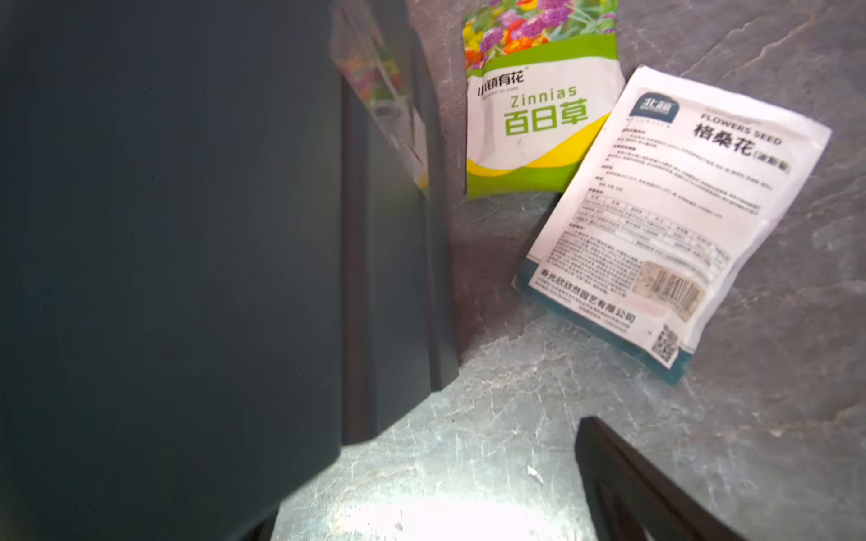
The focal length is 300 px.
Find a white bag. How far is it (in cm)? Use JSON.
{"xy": [679, 210], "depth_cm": 18.3}
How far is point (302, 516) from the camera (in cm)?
22.1
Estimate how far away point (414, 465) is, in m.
0.207
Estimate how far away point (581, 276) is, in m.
0.191
